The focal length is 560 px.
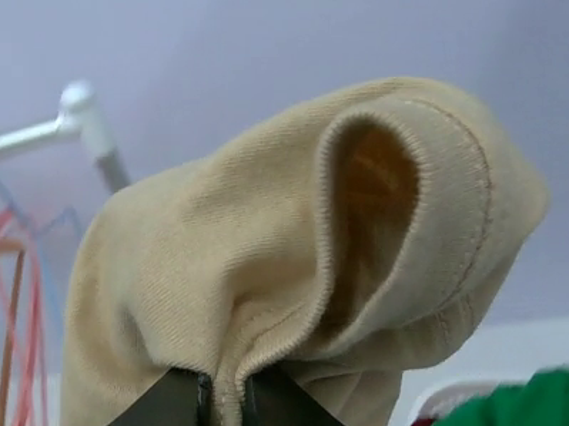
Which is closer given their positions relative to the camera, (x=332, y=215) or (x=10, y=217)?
(x=332, y=215)

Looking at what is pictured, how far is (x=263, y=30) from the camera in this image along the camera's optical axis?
630 millimetres

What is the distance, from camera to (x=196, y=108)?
678mm

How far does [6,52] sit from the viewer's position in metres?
0.651

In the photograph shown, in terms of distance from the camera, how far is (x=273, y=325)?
103 mm

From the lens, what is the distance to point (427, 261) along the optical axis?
3.84 inches

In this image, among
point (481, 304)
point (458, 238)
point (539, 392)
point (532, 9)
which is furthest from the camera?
point (532, 9)

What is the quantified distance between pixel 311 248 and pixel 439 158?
0.027m

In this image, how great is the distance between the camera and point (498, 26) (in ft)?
2.037

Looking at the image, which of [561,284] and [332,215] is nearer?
[332,215]

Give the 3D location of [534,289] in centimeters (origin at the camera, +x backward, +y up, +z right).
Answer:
(-78.6, -10.7, 34.0)

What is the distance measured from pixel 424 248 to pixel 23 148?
0.476 m

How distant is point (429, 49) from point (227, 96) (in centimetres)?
22.9

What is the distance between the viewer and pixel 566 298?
79.0cm

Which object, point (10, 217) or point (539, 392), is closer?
point (539, 392)

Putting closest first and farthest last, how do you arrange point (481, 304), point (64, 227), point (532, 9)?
point (481, 304), point (532, 9), point (64, 227)

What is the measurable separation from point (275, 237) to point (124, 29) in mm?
600

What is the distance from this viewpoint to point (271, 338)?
10.1cm

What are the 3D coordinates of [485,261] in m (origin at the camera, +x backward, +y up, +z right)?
(-0.105, -0.009, 0.037)

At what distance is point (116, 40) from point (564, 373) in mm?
564

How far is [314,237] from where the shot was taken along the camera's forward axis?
0.102 m

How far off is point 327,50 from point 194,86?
0.157m

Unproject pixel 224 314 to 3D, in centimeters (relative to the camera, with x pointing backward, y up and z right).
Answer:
(-10.0, -1.8, -1.1)
